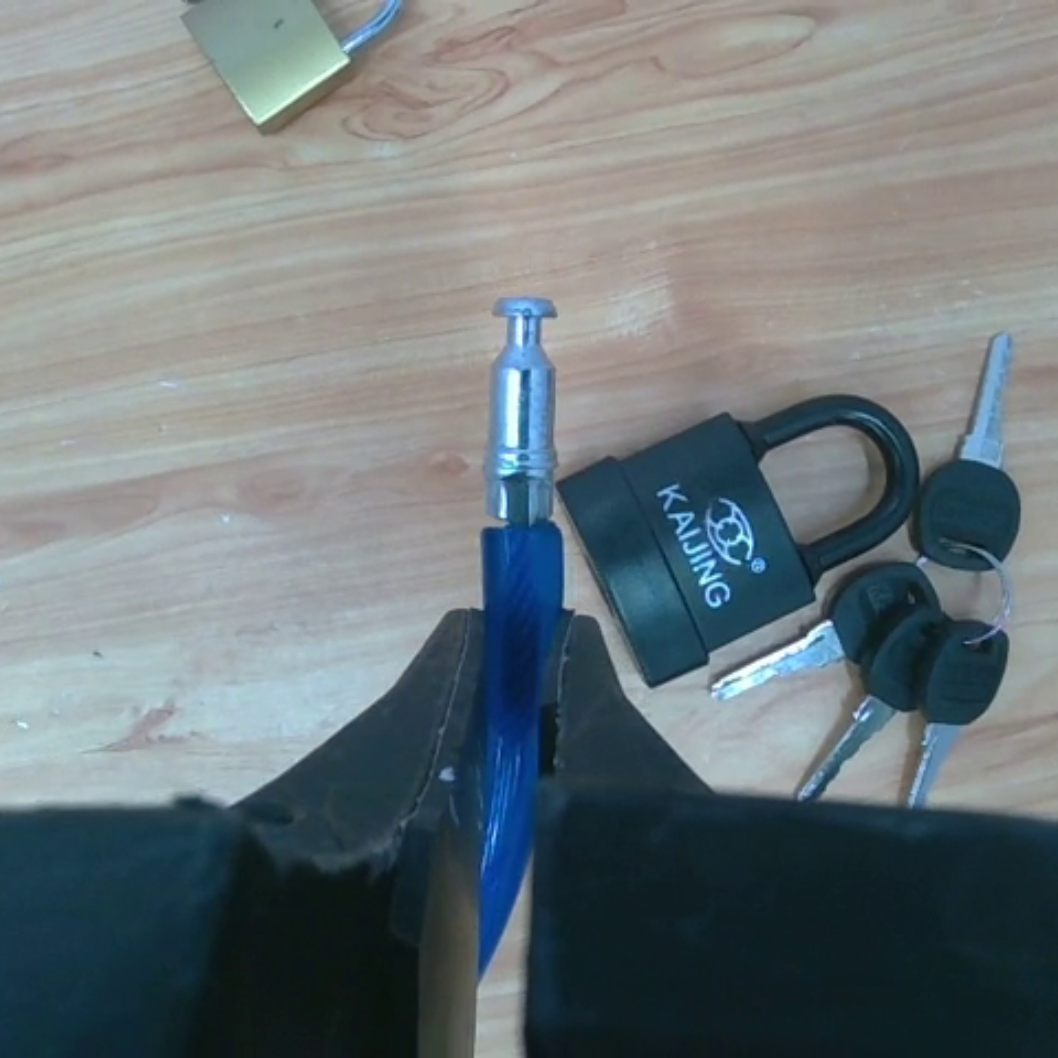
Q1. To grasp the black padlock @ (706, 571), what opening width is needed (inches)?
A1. 2.0

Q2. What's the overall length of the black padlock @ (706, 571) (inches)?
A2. 3.5

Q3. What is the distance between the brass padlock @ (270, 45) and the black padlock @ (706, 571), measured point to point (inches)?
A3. 7.0

